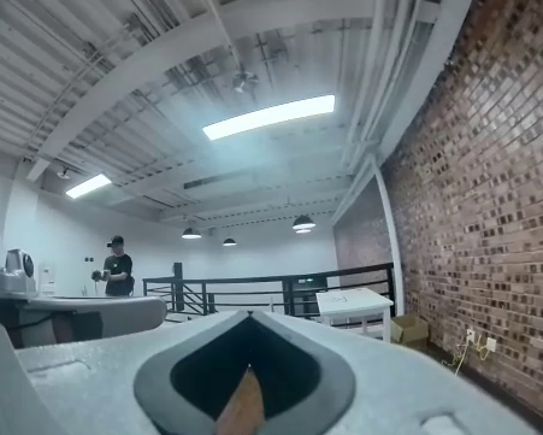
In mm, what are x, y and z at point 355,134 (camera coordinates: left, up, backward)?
(-1309, 1261, -2563)

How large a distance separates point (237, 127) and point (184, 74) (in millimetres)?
825

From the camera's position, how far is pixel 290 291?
255.1 cm

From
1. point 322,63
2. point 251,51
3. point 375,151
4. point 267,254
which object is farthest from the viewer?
point 267,254

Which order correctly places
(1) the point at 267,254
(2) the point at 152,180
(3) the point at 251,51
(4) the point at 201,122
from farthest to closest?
(1) the point at 267,254
(2) the point at 152,180
(4) the point at 201,122
(3) the point at 251,51

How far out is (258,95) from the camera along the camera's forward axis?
6.209 ft

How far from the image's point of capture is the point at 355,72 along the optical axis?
165.1 centimetres

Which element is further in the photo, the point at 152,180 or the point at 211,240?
the point at 211,240

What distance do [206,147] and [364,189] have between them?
3.124 m

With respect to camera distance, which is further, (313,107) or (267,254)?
(267,254)

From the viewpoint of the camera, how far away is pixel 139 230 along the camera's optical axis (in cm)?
438.6

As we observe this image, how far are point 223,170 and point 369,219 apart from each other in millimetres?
2965

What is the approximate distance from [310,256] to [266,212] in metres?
2.344

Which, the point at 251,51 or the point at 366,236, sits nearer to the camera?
the point at 251,51

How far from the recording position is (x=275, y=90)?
186.2 centimetres

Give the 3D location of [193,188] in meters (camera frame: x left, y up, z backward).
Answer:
(1.543, 0.581, -3.366)

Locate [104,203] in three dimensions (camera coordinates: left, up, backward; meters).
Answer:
(3.989, 0.364, -3.300)

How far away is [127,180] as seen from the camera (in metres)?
3.157

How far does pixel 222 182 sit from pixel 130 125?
5.916 ft

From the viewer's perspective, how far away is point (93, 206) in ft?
10.023

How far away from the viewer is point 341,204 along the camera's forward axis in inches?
205.33

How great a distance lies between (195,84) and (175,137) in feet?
3.302

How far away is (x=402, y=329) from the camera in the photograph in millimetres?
1587
